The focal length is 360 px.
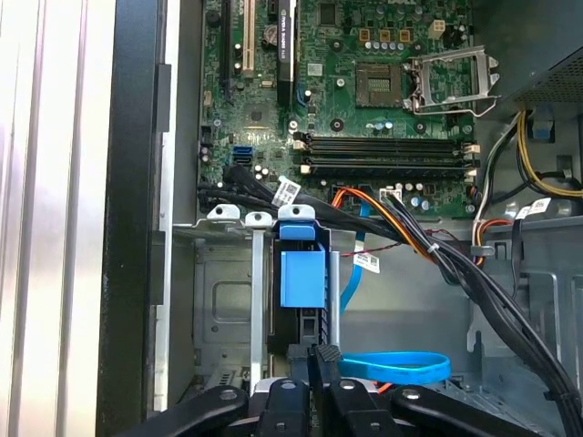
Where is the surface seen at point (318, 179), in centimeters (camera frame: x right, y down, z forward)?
(2.4, -3.8, 31.0)

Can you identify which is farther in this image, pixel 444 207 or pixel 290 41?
pixel 444 207

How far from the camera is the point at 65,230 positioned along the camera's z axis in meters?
0.321

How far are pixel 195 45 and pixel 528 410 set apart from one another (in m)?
0.378

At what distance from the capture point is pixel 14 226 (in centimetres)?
32.0

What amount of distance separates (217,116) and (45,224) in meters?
0.183

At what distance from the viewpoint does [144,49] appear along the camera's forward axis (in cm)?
15.7

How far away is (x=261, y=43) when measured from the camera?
0.317m

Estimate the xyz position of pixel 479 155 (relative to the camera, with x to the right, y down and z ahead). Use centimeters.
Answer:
(17.5, -6.3, 33.0)

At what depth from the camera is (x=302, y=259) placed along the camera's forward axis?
6.65 inches

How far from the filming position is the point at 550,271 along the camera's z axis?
0.233 meters

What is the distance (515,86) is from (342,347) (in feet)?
0.848

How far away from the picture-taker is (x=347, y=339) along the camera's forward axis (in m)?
0.324

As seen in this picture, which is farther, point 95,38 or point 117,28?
point 95,38

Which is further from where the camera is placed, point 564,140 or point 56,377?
point 564,140

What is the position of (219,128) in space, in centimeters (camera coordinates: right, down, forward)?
(-6.1, -8.3, 31.5)

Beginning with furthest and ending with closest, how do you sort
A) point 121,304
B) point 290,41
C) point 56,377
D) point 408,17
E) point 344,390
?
point 408,17 → point 56,377 → point 290,41 → point 121,304 → point 344,390

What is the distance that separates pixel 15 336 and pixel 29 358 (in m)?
0.023

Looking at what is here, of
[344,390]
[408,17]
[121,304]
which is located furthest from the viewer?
[408,17]

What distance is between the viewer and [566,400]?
0.191 meters

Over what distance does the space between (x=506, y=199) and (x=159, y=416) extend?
13.40 inches

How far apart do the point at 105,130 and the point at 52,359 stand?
0.209m

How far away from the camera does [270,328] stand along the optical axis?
172 millimetres
